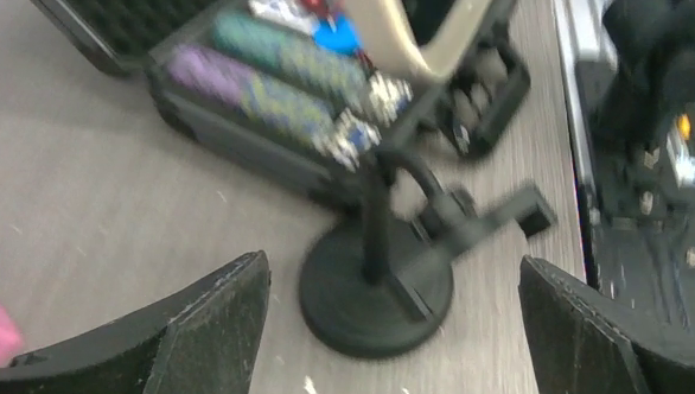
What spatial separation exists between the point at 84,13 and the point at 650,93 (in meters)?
0.450

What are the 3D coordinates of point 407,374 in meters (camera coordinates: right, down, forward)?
(0.040, 0.118, 0.338)

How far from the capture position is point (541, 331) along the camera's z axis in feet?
0.404

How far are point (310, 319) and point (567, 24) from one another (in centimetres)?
43.1

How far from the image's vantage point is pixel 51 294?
1.258ft

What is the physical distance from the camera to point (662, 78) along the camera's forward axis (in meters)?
0.341

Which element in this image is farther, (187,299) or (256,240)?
(256,240)

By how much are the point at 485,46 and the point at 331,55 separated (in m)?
0.150

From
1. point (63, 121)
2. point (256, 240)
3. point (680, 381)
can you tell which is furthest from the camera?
point (63, 121)

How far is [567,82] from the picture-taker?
49.3 cm

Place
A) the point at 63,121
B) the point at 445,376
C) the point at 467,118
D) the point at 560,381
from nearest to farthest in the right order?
the point at 560,381
the point at 445,376
the point at 467,118
the point at 63,121

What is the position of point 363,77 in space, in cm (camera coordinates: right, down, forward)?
(1.4, -9.5, 41.3)

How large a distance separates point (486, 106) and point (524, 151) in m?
0.053

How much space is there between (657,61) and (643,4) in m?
0.042

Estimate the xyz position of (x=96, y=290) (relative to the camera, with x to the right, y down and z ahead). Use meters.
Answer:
(-0.178, 0.067, 0.384)

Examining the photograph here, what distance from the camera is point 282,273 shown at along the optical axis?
0.386 meters

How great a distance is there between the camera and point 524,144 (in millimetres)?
451

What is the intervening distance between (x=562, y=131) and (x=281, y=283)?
287 mm

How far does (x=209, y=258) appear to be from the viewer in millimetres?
396

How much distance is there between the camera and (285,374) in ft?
1.125

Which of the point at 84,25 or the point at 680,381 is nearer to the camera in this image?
the point at 680,381

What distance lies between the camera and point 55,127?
1.565ft

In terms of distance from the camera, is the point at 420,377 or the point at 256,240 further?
the point at 256,240
